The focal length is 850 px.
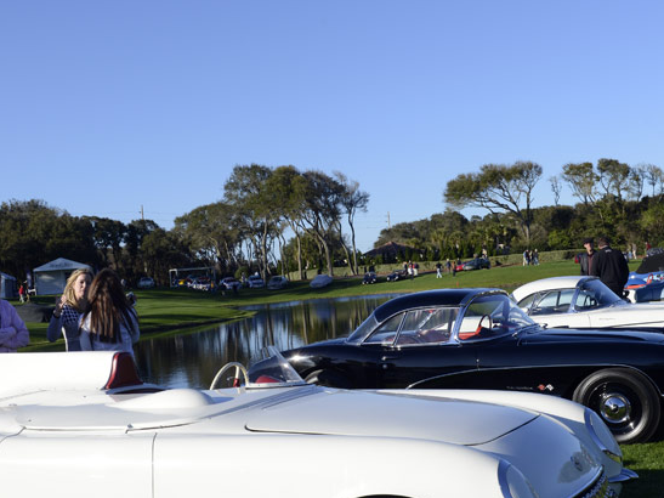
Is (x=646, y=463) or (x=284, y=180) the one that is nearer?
(x=646, y=463)

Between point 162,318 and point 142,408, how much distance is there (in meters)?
37.5

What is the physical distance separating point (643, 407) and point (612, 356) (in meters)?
0.48

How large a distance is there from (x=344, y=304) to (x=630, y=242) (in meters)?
40.4

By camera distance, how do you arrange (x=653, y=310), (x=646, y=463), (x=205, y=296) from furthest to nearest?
(x=205, y=296), (x=653, y=310), (x=646, y=463)

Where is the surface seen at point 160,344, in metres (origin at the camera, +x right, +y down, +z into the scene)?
(-5.47, 3.06, 27.02)

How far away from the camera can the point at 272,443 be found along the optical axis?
349 centimetres

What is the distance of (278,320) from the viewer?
116ft

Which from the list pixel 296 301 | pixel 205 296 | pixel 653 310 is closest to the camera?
pixel 653 310

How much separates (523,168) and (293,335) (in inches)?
2316

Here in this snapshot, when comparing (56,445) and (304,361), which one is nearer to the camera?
(56,445)

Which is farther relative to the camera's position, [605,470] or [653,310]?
[653,310]

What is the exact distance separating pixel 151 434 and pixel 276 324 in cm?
2842

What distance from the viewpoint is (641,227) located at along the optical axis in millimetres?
77226

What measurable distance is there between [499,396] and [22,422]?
97.8 inches

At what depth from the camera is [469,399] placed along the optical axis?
14.7 ft

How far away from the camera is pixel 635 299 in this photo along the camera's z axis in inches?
585

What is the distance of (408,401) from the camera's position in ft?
13.4

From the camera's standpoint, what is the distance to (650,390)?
690 cm

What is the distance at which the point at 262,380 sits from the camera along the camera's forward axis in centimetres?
671

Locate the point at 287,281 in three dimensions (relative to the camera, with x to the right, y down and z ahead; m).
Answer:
(-4.13, 2.99, 77.99)

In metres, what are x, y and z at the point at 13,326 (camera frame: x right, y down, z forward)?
(-2.75, 0.67, 7.32)

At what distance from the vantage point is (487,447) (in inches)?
132
